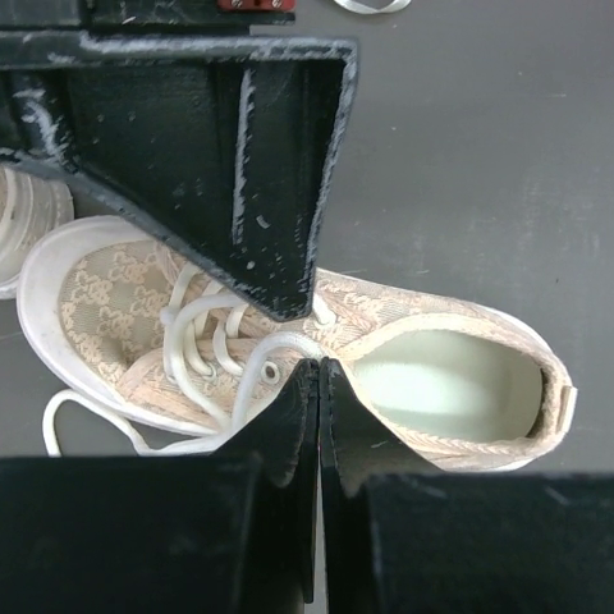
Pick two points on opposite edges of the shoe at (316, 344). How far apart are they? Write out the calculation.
Real span ≈ 21.3 cm
Edge pixels: (24, 333), (552, 353)
Span in pixels = √((552 − 24)² + (353 − 333)²) = 528 px
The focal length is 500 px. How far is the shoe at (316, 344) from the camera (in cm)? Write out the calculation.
Distance from the camera = focal length × real span ÷ span in pixels = 500 × 21.3 ÷ 528 = 20.2 cm
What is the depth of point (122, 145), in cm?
10.4
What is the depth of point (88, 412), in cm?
26.2
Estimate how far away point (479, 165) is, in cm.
26.0
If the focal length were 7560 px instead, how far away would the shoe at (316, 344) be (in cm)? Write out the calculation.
Distance from the camera = focal length × real span ÷ span in pixels = 7560 × 21.3 ÷ 528 = 305.0 cm
